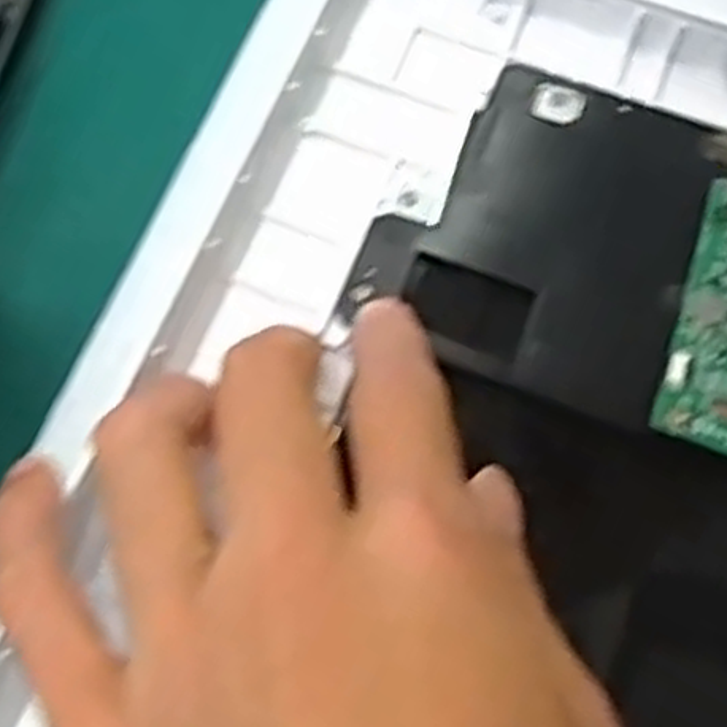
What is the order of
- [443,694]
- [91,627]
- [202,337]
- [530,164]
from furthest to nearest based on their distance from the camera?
[530,164], [202,337], [91,627], [443,694]

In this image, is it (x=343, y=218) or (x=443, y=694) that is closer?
(x=443, y=694)

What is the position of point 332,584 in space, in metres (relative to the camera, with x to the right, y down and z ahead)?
(-0.005, 0.033, 0.170)

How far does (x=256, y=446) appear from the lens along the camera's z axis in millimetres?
189

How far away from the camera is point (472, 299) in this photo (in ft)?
0.86

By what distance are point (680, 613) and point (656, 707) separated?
0.04 metres

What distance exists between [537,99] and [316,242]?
0.07 meters

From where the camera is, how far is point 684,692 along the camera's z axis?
48.9 centimetres

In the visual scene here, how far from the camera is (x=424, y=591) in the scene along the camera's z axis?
0.17 meters

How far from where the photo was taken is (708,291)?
0.26 metres

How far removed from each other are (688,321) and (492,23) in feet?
0.34

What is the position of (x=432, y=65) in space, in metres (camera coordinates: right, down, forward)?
(0.019, -0.080, 0.292)

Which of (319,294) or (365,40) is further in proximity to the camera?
(365,40)

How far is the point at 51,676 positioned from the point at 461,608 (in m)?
0.07

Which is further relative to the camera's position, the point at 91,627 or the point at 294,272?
the point at 294,272

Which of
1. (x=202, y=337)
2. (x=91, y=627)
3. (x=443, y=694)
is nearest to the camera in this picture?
(x=443, y=694)

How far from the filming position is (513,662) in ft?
0.55

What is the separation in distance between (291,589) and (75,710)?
43 millimetres

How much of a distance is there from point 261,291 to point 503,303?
0.06 meters

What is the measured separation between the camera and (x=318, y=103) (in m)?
0.28

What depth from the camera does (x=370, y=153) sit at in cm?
27.8

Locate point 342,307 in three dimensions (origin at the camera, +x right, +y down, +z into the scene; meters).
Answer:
(-0.005, -0.013, 0.260)

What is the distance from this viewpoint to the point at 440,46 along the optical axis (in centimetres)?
29.5
